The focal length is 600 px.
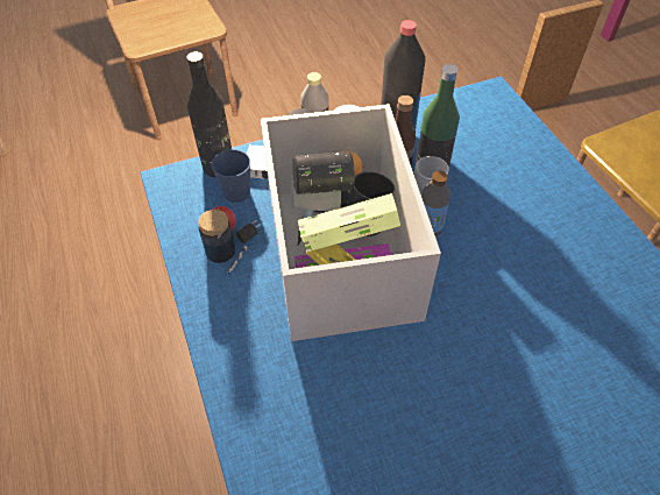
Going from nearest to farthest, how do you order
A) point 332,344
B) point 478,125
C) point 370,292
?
point 370,292, point 332,344, point 478,125

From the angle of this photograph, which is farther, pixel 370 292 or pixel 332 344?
pixel 332 344

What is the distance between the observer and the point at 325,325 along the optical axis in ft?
3.620

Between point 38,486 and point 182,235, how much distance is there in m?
1.134

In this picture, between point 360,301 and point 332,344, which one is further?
point 332,344

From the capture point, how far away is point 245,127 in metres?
2.865

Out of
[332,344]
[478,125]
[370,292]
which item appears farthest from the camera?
[478,125]

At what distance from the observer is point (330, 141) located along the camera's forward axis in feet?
4.083

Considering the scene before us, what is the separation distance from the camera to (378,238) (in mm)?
1273

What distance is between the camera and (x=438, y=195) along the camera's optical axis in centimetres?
118.1

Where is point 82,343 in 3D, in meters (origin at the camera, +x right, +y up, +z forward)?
(-0.897, -0.345, 2.176)

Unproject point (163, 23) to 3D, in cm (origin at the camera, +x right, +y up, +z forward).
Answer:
(-72.1, 96.8, 258.7)

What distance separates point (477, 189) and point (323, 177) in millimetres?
433

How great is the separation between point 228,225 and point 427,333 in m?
0.442

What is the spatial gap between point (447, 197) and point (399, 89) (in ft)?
0.907

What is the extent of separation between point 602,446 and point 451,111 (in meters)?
0.675

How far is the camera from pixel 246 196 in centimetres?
133.6

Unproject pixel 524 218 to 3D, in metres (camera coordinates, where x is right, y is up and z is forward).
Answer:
(0.427, 0.064, 1.307)

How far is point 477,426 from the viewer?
102.8cm

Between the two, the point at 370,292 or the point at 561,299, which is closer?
the point at 370,292

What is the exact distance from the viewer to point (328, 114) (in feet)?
3.894

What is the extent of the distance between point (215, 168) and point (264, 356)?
43.8cm

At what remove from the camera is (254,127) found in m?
2.864
